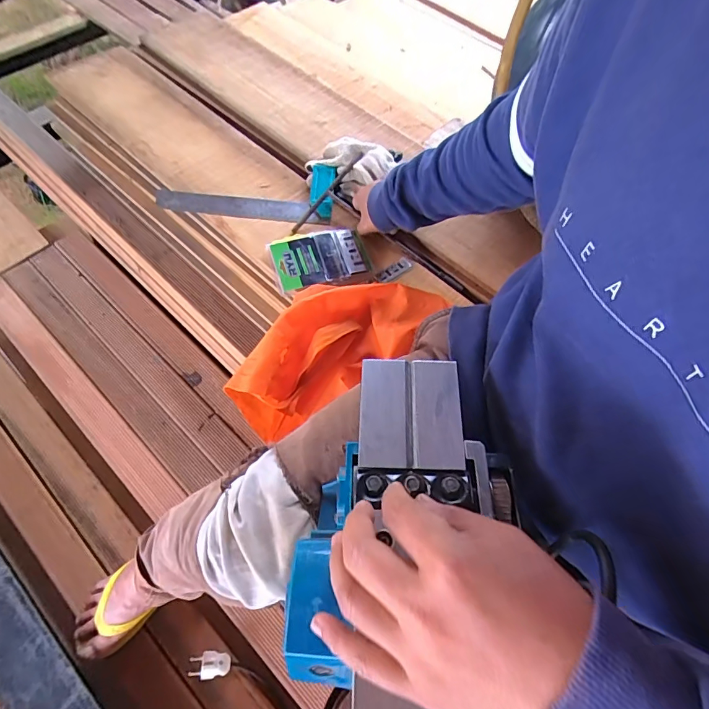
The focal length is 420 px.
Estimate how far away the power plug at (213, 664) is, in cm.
67.3
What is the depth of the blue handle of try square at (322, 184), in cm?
73.1
